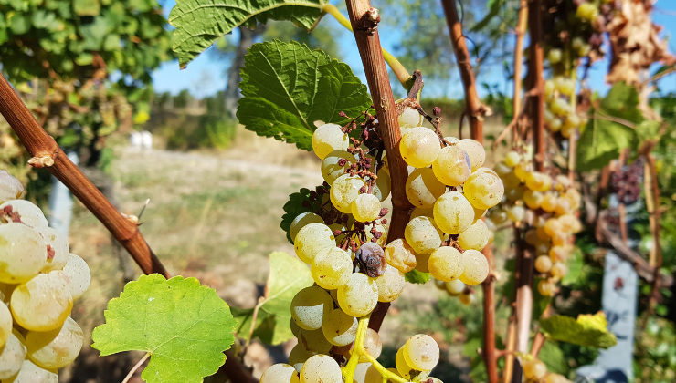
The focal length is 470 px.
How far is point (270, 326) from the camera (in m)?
0.233
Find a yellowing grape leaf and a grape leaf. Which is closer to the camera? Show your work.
Yellowing grape leaf: pixel (275, 301), depth ~ 24.0 cm
Grape leaf: pixel (296, 92), depth ~ 16.9 cm
Depths: 16.9 < 24.0
Closer to the camera: grape leaf
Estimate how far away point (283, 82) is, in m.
0.167
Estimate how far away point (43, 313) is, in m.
0.130
